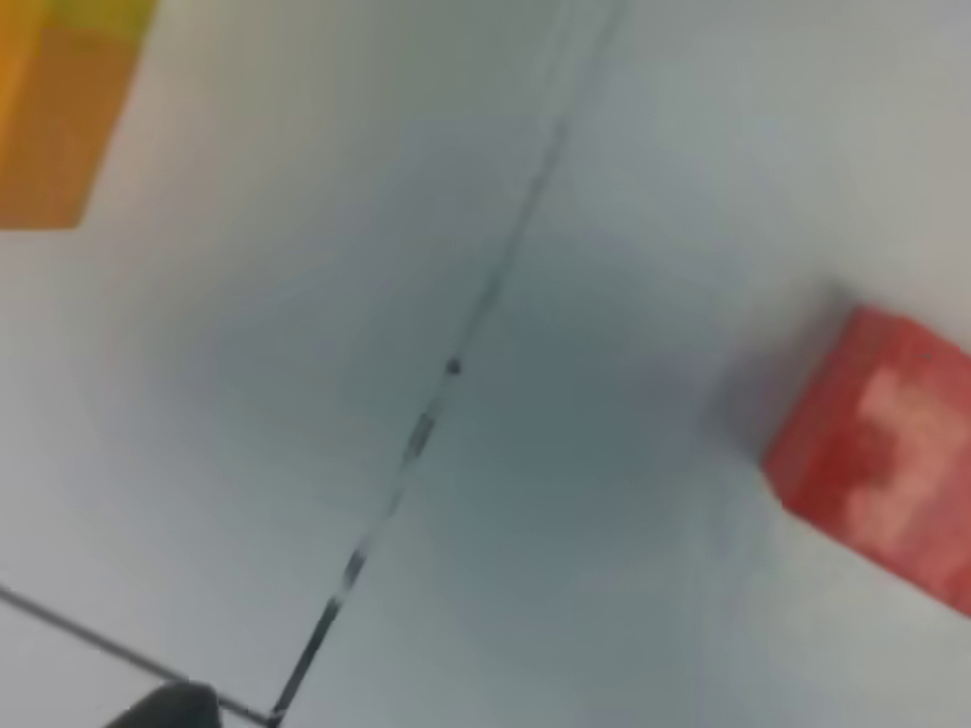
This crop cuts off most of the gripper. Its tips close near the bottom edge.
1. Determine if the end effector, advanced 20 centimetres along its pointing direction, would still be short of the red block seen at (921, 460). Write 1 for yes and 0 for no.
0
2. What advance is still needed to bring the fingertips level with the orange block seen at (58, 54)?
12.4 centimetres from the fingertips.
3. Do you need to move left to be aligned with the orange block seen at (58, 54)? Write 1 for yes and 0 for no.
1
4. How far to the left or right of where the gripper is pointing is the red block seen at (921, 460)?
Approximately 5.8 centimetres to the right.
